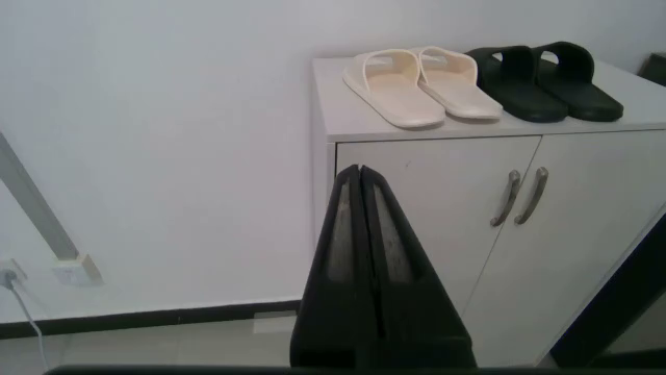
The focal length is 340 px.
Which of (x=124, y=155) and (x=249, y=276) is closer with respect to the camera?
(x=124, y=155)

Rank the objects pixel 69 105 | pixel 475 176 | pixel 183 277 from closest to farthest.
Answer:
pixel 475 176 → pixel 69 105 → pixel 183 277

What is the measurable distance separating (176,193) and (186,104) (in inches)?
7.45

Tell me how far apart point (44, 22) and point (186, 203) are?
1.168 feet

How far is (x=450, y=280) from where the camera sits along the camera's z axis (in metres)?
0.52

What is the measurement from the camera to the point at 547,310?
2.012ft

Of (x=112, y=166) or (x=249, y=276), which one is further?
(x=249, y=276)

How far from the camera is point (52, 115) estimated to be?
0.56 metres

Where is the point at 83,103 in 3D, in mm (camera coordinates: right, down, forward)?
(-405, -140, 550)

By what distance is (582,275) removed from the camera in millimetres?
551

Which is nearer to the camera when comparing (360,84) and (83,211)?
(360,84)

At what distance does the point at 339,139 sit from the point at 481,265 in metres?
0.32

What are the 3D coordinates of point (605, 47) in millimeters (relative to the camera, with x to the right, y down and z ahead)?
(509, -265, 627)

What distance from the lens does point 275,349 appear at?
878mm

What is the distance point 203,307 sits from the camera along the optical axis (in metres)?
0.89

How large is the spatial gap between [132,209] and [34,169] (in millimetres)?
171

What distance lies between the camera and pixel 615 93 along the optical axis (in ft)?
1.52

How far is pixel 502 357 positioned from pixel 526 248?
1.164ft

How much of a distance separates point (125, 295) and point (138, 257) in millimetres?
145

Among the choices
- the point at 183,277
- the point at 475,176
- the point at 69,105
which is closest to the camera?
the point at 475,176

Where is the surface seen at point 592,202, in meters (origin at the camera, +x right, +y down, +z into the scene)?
(0.348, 0.017, 0.449)

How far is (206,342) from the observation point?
882mm

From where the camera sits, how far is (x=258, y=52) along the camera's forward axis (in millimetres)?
543
